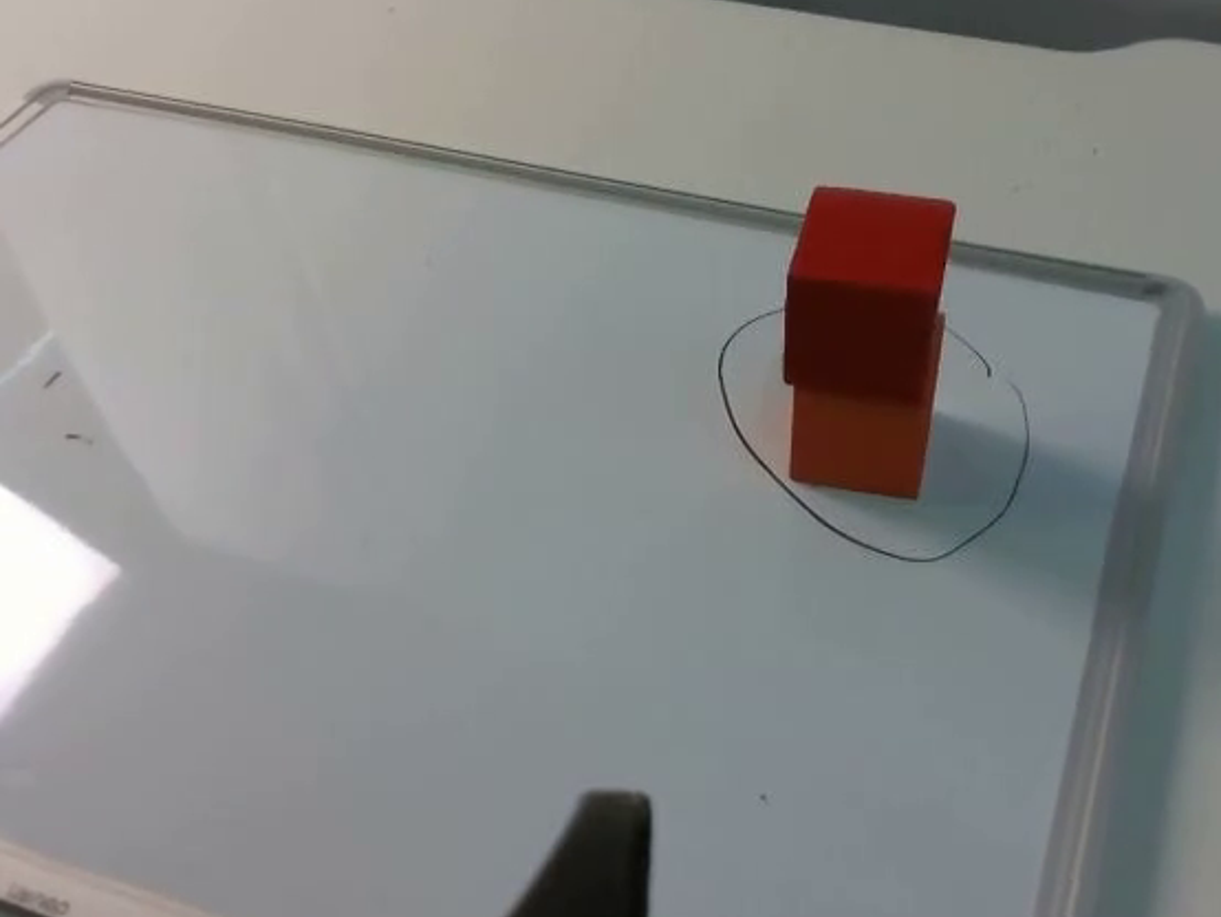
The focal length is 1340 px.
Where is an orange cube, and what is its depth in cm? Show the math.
Position in the image: (854, 441)
Edge pixels: (796, 387), (932, 407)
Size in pixels = sqrt((932 - 796)**2 + (407 - 387)**2) = 137 px
Real size ~ 4.7 cm
Distance from the camera = focal length * real size / size in pixels = 1340 * 4.7 / 137 = 46.0 cm
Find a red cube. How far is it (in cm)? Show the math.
Position in the image: (873, 250)
Edge pixels: (850, 392), (878, 194)
Size in pixels = sqrt((878 - 850)**2 + (392 - 194)**2) = 200 px
Real size ~ 6.6 cm
Distance from the camera = focal length * real size / size in pixels = 1340 * 6.6 / 200 = 44.2 cm
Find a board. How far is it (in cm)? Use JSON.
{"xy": [408, 536], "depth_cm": 49.4}
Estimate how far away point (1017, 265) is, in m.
0.59
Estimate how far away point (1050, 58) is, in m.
0.71
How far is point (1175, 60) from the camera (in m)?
0.70
